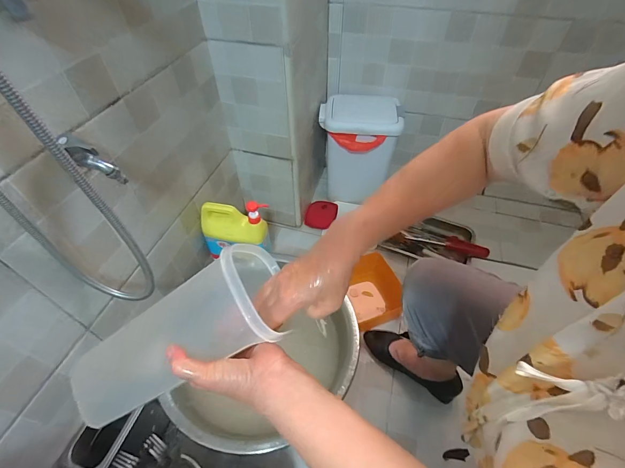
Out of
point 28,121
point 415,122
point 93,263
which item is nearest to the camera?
point 28,121

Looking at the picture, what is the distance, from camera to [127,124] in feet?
1.89

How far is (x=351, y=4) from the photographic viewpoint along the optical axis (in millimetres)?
943

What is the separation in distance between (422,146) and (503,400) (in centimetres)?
106.7

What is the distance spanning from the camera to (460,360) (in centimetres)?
48.3

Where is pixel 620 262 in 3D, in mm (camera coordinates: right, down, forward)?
(210, 19, 216)

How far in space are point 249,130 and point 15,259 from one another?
1.980 feet

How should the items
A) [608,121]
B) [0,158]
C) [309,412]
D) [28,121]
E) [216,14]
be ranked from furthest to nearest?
[216,14]
[0,158]
[28,121]
[309,412]
[608,121]

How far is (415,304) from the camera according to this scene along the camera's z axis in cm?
48.7

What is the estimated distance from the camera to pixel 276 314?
1.144 ft

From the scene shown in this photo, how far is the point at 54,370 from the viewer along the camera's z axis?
1.758 feet

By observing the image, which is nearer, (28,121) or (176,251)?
(28,121)

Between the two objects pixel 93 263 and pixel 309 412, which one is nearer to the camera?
pixel 309 412

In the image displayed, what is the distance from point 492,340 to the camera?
32.0 centimetres

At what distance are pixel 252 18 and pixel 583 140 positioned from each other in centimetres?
67.4

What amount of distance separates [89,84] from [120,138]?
3.80 inches

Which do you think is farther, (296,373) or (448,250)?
(448,250)

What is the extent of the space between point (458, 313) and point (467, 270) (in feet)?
0.26

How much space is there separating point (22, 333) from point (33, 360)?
0.188 ft

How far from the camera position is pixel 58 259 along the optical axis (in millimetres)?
504

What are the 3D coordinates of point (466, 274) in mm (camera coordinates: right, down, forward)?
(234, 62, 483)

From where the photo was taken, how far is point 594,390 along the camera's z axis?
0.21 m

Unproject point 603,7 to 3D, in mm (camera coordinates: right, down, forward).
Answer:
(716, -557, 780)
